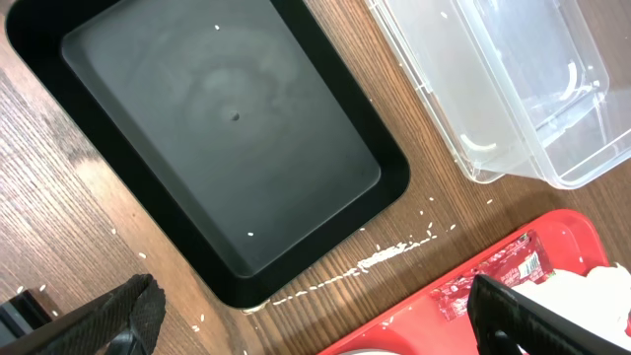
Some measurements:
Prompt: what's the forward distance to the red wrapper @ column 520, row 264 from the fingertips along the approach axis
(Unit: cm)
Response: About 18.5 cm, forward only.

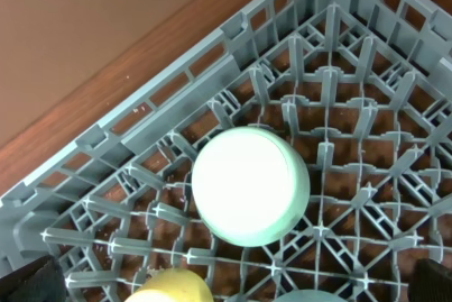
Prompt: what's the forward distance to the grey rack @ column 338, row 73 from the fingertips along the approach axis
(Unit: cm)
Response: About 33.5 cm, forward only.

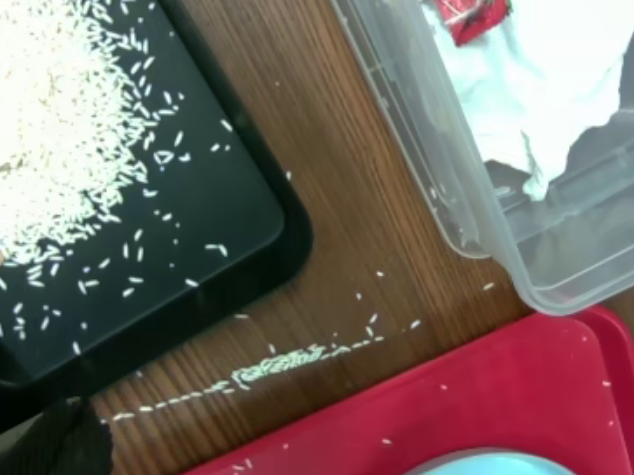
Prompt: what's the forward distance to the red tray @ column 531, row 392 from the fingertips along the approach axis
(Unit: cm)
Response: About 20.1 cm, forward only.

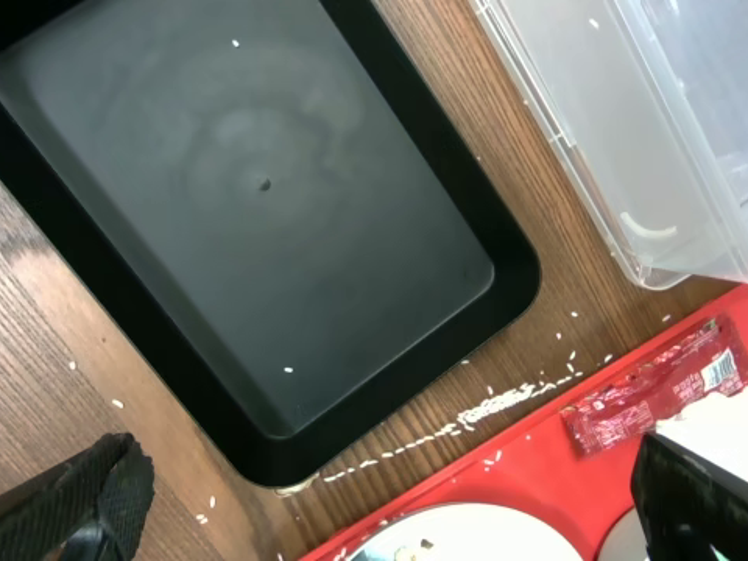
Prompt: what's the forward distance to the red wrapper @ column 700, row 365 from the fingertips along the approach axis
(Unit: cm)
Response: About 19.4 cm, forward only.

